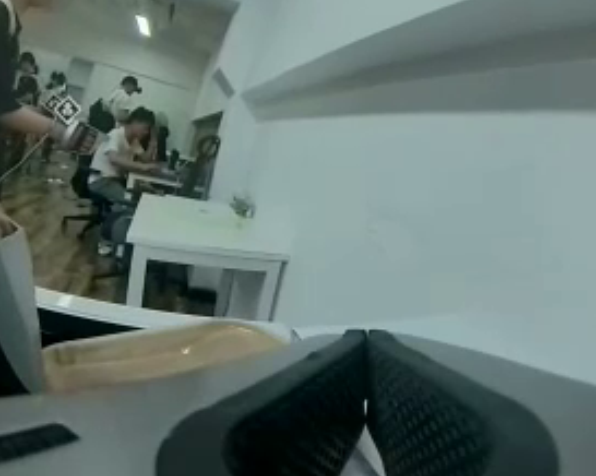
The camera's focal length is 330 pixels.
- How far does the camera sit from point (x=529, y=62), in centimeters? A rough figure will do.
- 45 centimeters
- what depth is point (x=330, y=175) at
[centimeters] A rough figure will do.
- 110 centimeters
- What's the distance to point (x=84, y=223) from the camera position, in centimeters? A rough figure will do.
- 355 centimeters
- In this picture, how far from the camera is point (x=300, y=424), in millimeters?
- 83 millimeters
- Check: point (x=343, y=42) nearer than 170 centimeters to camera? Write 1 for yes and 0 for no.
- 1
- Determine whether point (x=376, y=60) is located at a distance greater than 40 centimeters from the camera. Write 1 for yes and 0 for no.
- 1
